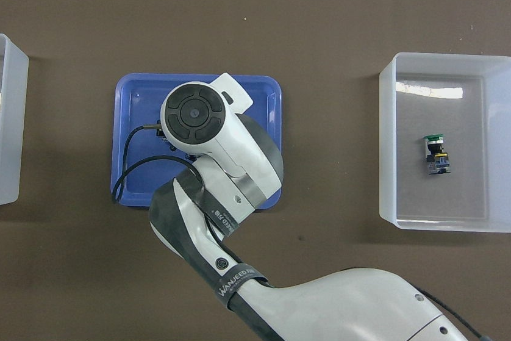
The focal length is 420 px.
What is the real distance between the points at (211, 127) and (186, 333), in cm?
53.7
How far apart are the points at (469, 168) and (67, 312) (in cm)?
84.9
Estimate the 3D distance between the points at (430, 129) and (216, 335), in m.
0.593
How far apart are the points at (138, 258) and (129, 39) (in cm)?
45.0
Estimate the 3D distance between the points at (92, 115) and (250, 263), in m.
0.439
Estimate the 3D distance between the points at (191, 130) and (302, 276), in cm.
50.0
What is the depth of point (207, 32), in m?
0.881
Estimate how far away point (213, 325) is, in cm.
81.5
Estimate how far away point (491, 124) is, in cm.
84.1
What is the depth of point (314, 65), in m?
0.875
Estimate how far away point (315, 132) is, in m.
0.854
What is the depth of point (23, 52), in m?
0.857
